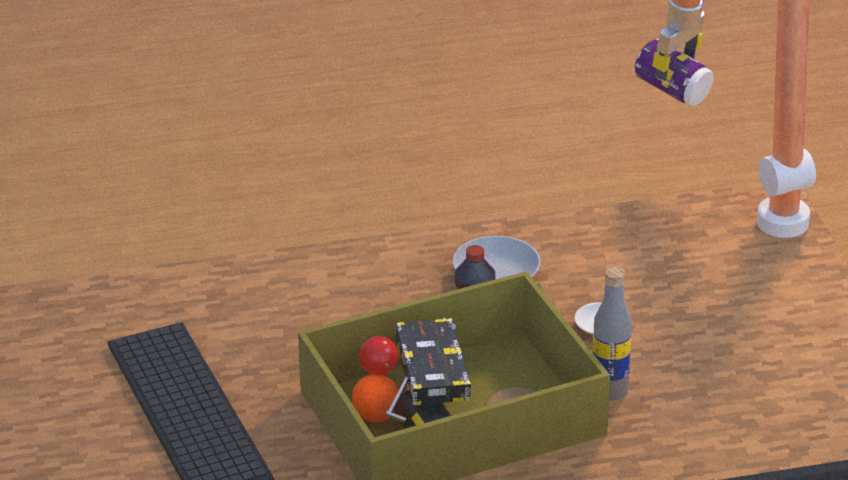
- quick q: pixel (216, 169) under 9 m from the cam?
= yes
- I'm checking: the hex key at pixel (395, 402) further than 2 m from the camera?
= yes
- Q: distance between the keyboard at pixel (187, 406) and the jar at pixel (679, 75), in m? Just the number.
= 1.21
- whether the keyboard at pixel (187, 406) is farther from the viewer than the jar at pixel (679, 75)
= no
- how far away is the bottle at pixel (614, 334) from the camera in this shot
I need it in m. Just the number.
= 4.10
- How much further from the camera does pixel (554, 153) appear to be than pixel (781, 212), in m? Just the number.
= 1.64
